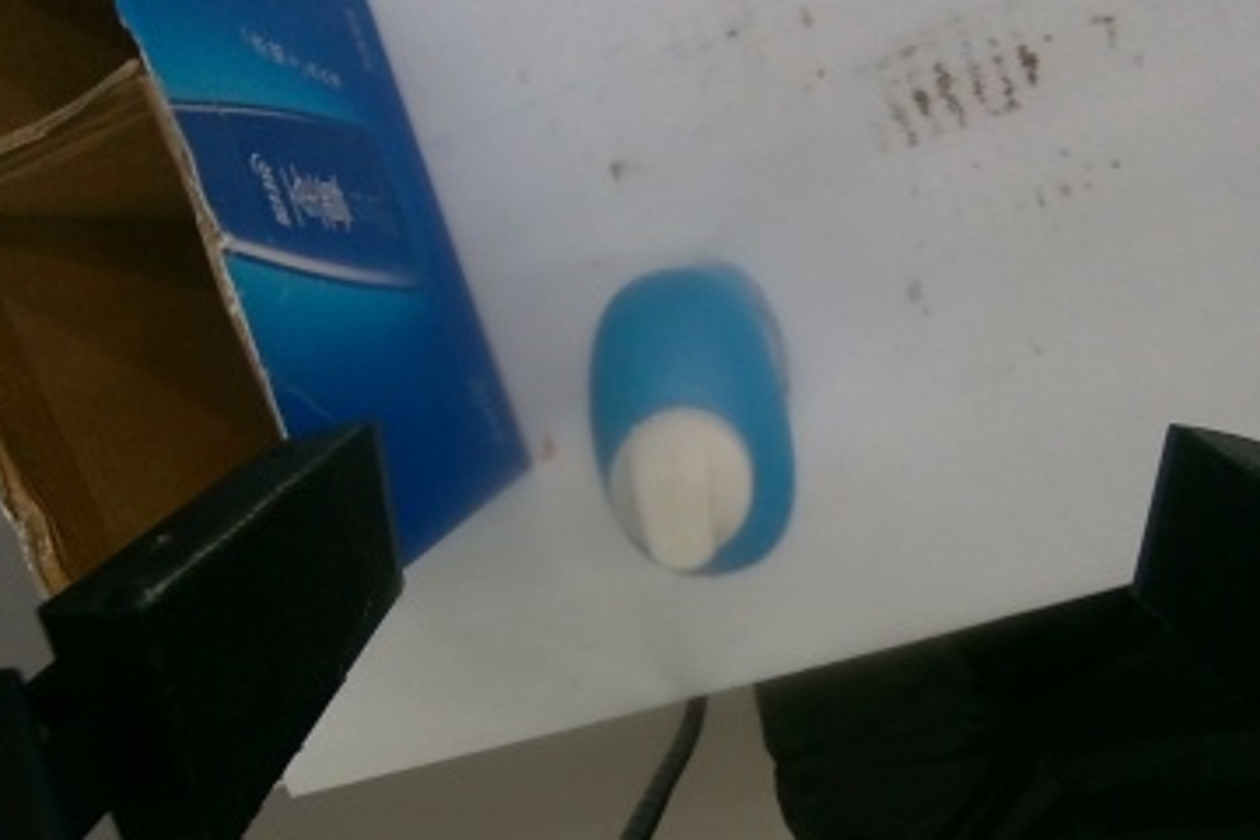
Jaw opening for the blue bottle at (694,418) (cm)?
Around 4.9 centimetres
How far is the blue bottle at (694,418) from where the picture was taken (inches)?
Around 6.9 inches
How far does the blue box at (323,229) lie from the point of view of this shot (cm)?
Around 25.1 centimetres
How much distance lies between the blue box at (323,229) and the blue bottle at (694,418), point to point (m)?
Around 0.157 metres
